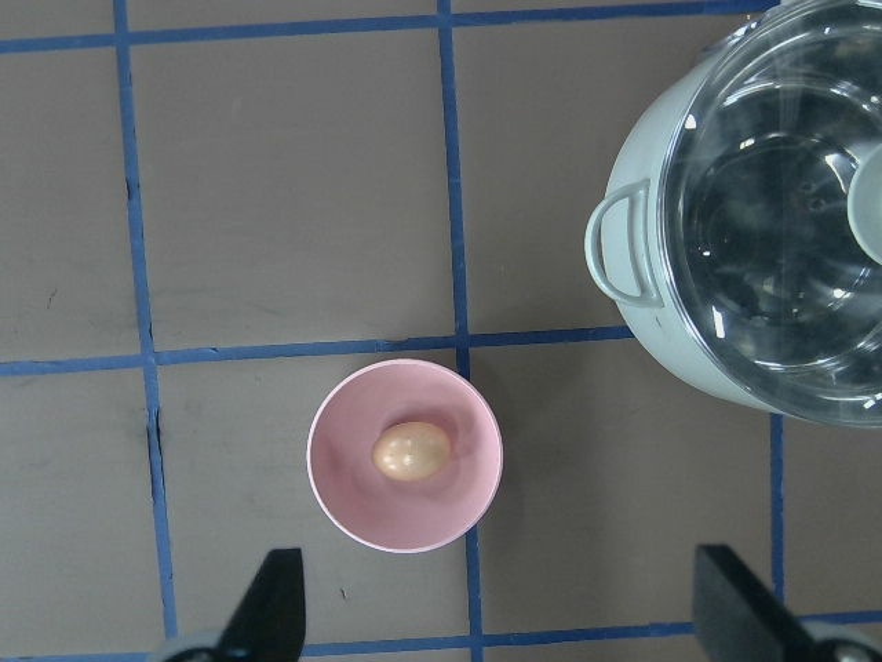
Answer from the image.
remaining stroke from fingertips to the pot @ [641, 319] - 25.4 cm
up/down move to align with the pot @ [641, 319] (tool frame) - 4.0 cm up
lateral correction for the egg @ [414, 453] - Left
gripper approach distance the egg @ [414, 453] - 30.5 cm
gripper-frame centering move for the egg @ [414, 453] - 3.5 cm left, then 6.4 cm down
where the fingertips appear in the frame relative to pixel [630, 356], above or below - Below
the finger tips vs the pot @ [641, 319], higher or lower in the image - Lower
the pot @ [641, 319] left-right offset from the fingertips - 11.4 cm right
